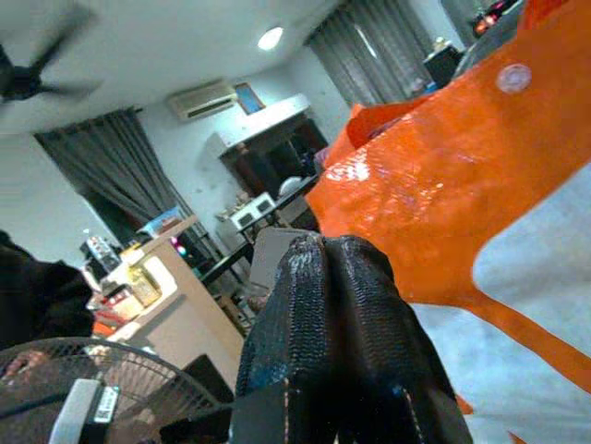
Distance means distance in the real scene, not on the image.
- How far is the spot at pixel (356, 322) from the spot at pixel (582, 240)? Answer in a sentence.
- Measured in 3D, the distance from the spot at pixel (356, 322) to the spot at pixel (582, 240) is 16.9 centimetres.
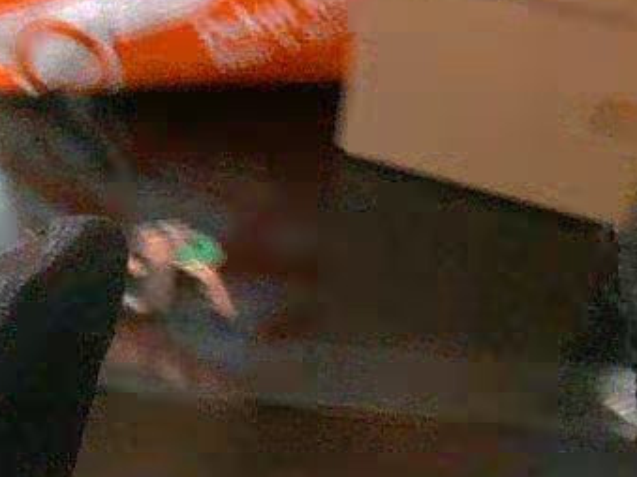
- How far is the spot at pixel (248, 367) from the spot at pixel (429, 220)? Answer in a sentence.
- Measured in 3D, the distance from the spot at pixel (248, 367) to the spot at pixel (429, 220) is 13.8 centimetres.
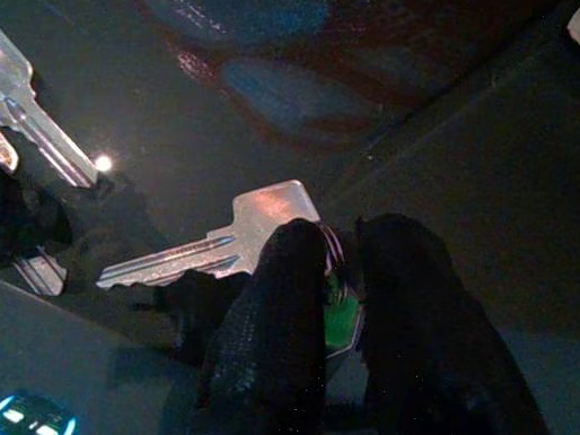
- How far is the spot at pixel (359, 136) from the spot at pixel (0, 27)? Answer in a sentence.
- Measured in 3D, the distance from the spot at pixel (359, 136) to the spot at pixel (0, 27) is 9.9 centimetres.
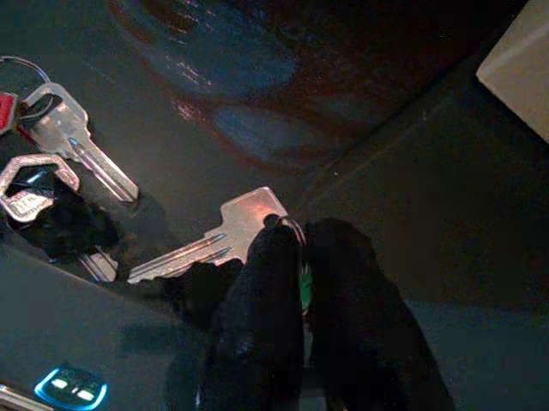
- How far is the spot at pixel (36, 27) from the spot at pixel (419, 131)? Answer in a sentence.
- Measured in 3D, the distance from the spot at pixel (36, 27) to the spot at pixel (419, 131) is 14.8 centimetres.
